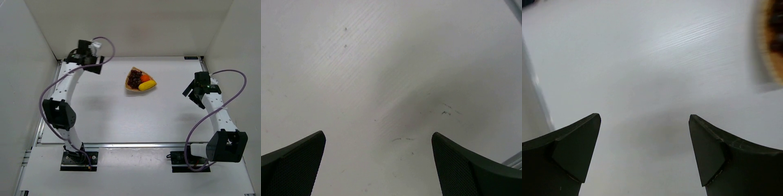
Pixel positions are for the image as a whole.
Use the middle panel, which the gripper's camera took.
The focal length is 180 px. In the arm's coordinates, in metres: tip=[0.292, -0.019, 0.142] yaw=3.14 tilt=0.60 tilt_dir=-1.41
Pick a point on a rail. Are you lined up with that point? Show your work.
Rail: pixel (520, 9)
Spot straight below the gripper: (392, 99)
Error right in the picture: about 0.160 m
Error up in the picture: about 0.120 m
Picture right, in the arm's axes = (cos(yaw), sin(yaw)) = (cos(3.14), sin(3.14)) = (-1.000, 0.002)
Picture up, in the arm's axes = (-sin(yaw), cos(yaw)) = (-0.002, -1.000)
Move = error right * picture right + error up * picture up = 0.160 * (-1.000, 0.002) + 0.120 * (-0.002, -1.000) = (-0.160, -0.120) m
New position = tip + move = (0.292, -0.019) + (-0.160, -0.120) = (0.132, -0.139) m
Length of the move = sqrt((-0.160)^2 + (-0.120)^2) = 0.200 m
Lined up (within 0.02 m)? 0.200 >= 0.02, so no
